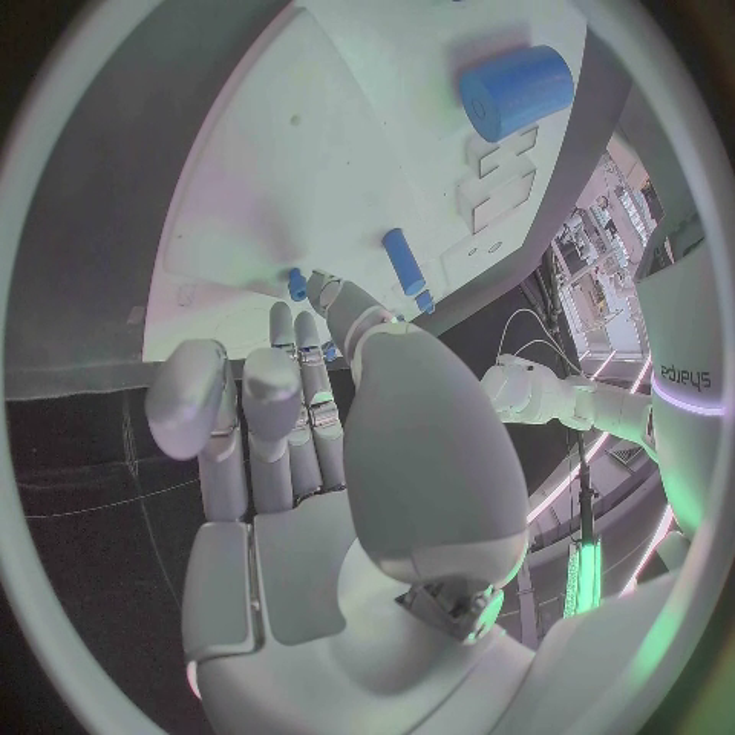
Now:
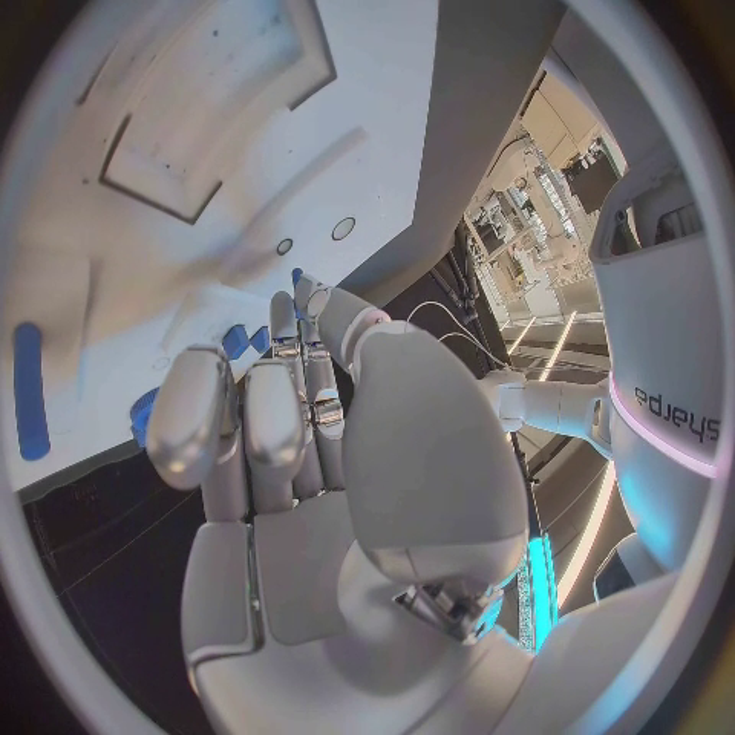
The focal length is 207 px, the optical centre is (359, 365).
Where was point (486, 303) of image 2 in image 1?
[567, 327]
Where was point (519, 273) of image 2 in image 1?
[601, 299]
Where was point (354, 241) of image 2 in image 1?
[493, 254]
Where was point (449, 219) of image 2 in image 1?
[542, 244]
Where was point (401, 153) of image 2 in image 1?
[528, 211]
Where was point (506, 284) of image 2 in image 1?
[587, 309]
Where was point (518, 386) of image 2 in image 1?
[589, 390]
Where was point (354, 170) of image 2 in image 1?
[509, 220]
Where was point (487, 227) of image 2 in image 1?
[570, 246]
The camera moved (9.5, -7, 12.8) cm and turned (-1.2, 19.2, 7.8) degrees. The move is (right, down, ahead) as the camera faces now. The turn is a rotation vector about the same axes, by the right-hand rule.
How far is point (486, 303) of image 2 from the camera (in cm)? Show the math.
In image 1: (567, 327)
Lens distortion: too large to triangulate
Depth ≈ 125.6 cm
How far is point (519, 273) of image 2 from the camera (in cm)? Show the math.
In image 1: (601, 299)
Lens distortion: too large to triangulate
Depth ≈ 252.1 cm
